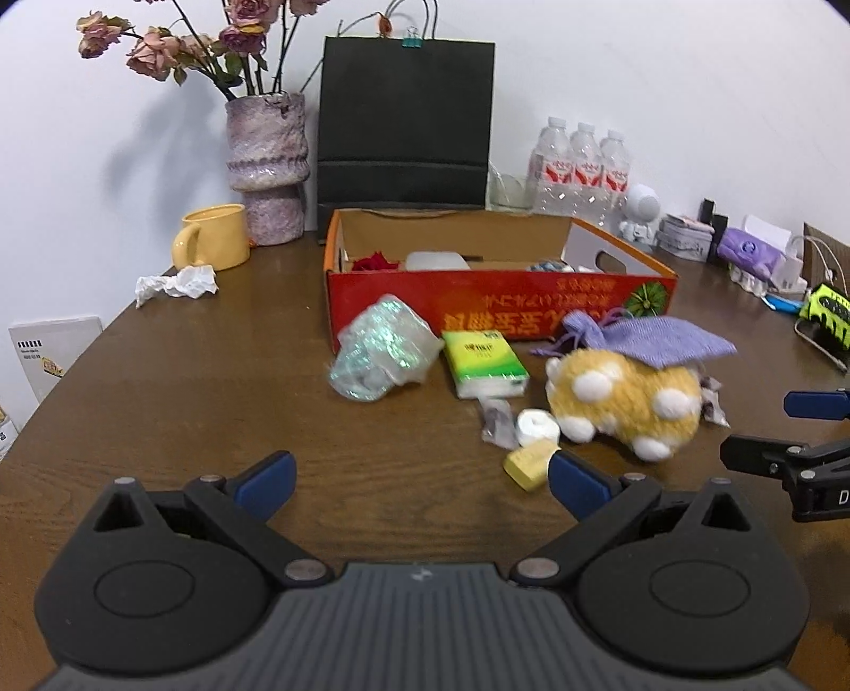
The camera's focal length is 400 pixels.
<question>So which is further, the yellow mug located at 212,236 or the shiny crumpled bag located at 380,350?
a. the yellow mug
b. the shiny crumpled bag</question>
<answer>a</answer>
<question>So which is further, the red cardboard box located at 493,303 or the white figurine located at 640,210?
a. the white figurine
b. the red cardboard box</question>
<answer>a</answer>
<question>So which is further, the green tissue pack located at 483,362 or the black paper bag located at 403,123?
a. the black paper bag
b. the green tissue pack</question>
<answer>a</answer>
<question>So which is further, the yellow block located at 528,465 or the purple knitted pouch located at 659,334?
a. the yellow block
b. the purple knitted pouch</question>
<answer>b</answer>
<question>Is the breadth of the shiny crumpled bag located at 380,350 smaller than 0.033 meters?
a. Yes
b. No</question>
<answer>b</answer>
